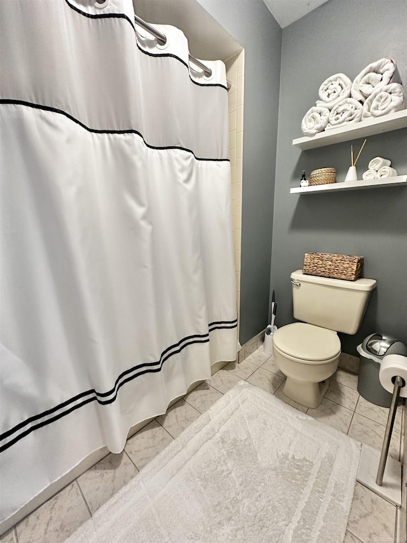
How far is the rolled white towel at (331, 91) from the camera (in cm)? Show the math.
Opposite edges: (315, 103), (350, 80)
Actual span ≈ 24.3 cm
Span in pixels = √((350 - 315)² + (103 - 80)²) = 42 px
Focal length ≈ 220 px
Depth = focal length · actual span / span in pixels = 220 · 24.3 / 42 = 127.3 cm
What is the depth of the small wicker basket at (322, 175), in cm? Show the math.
Opposite edges: (309, 178), (336, 175)
Actual span ≈ 17.4 cm
Span in pixels = √((336 - 309)² + (178 - 175)²) = 27 px
Depth = focal length · actual span / span in pixels = 220 · 17.4 / 27 = 141.8 cm
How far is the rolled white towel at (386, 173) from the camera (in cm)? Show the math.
Opposite edges: (377, 173), (396, 170)
Actual span ≈ 10.9 cm
Span in pixels = √((396 - 377)² + (173 - 170)²) = 19 px
Depth = focal length · actual span / span in pixels = 220 · 10.9 / 19 = 126.2 cm
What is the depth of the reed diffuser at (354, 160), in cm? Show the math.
Opposite edges: (364, 139), (355, 180)
Actual span ≈ 25.6 cm
Span in pixels = √((364 - 355)² + (180 - 139)²) = 42 px
Depth = focal length · actual span / span in pixels = 220 · 25.6 / 42 = 134.1 cm
